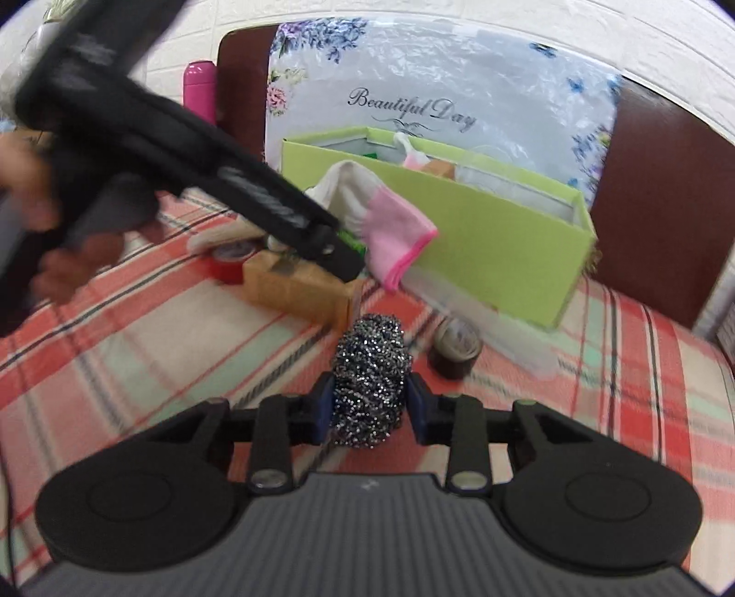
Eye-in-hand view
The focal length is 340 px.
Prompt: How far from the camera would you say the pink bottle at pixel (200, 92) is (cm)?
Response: 46.0 centimeters.

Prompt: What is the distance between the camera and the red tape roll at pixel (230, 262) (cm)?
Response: 24.5 centimeters.

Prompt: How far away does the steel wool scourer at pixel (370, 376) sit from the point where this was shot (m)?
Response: 0.132 meters.

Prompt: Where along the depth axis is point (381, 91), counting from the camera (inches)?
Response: 14.9 inches.

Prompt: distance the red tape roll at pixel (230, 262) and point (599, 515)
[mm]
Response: 259 millimeters.

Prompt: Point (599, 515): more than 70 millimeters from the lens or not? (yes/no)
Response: No.

